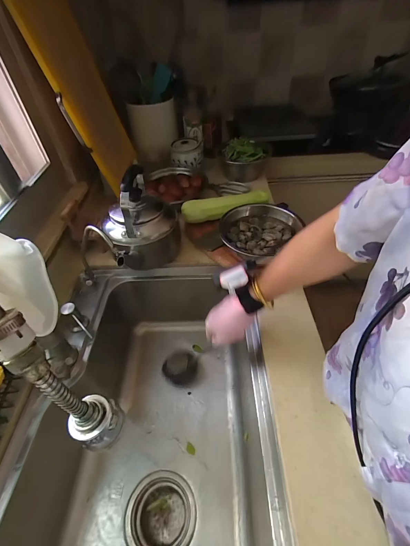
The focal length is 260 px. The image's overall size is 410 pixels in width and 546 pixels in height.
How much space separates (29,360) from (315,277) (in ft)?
1.155

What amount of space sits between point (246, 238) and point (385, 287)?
383 mm

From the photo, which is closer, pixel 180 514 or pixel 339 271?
pixel 339 271

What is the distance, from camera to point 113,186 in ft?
2.751

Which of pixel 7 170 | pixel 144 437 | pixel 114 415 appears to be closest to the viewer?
pixel 114 415

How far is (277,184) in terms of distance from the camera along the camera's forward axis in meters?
1.107

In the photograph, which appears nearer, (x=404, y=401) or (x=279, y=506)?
(x=404, y=401)

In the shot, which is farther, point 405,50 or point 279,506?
point 405,50

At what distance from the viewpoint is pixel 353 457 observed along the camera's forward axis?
370 millimetres

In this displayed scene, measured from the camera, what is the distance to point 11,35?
1.817 ft

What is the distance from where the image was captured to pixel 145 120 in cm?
102.4

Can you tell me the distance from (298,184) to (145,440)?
1062mm

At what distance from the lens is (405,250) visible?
241 mm

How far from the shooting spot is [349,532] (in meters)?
0.324

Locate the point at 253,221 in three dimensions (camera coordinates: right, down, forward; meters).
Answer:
(0.128, -0.136, 0.695)

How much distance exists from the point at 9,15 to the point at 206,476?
103.6cm

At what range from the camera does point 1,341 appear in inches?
7.09

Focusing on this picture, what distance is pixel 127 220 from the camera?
54.5 centimetres

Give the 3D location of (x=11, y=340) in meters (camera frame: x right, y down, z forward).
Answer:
(-0.136, 0.048, 0.184)

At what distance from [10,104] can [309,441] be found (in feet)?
3.135

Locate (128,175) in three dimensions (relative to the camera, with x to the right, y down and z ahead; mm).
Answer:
(-157, -200, 538)

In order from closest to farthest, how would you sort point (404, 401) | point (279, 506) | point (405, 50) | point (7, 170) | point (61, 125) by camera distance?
point (404, 401)
point (279, 506)
point (7, 170)
point (61, 125)
point (405, 50)

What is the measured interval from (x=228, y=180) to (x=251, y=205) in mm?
332
